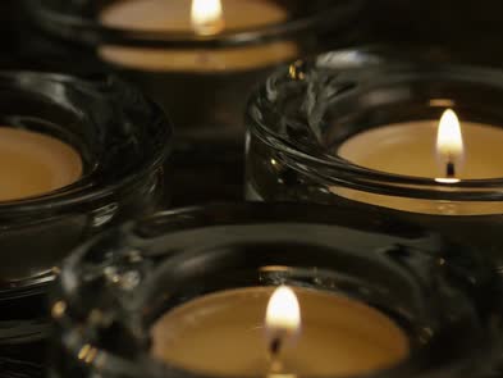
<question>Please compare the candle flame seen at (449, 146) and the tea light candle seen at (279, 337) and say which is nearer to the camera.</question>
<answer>The nearer one is the tea light candle.</answer>
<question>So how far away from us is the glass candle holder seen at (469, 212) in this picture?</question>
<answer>I'd say 32.5 centimeters.</answer>
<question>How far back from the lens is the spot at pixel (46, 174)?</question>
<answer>Looks like 34.7 centimeters.</answer>
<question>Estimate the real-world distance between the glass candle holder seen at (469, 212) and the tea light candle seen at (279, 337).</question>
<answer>Around 4.4 centimeters.</answer>
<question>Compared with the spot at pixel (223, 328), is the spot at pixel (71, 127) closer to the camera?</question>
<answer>No</answer>
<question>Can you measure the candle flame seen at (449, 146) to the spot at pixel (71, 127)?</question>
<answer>Straight line: 6.8 centimeters.</answer>
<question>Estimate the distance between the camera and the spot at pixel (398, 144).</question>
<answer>37.0 centimeters or so.</answer>
